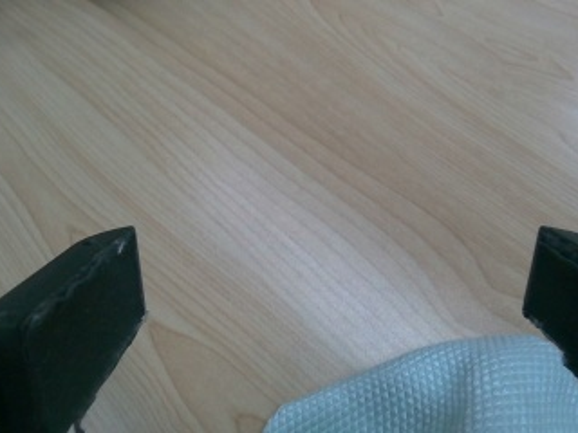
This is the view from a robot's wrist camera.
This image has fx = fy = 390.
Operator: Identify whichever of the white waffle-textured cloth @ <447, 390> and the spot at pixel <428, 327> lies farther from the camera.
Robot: The spot at pixel <428, 327>
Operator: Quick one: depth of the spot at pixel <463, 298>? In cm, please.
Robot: 17.9 centimeters
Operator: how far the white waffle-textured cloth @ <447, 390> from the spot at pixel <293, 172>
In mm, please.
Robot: 129 millimeters
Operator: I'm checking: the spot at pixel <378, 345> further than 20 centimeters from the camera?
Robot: No
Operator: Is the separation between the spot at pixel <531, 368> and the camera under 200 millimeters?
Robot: Yes
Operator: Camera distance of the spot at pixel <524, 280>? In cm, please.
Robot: 18.2 centimeters
